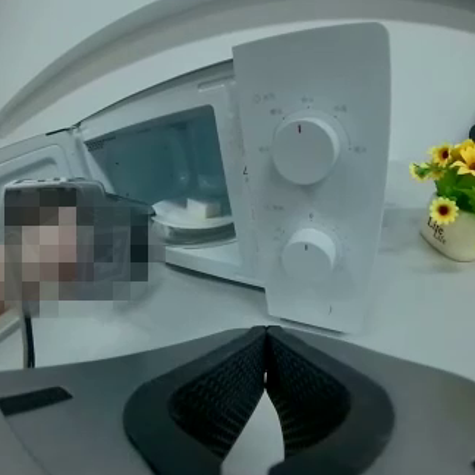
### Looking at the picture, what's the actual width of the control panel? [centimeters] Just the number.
9.1

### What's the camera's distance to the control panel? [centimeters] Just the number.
12.3

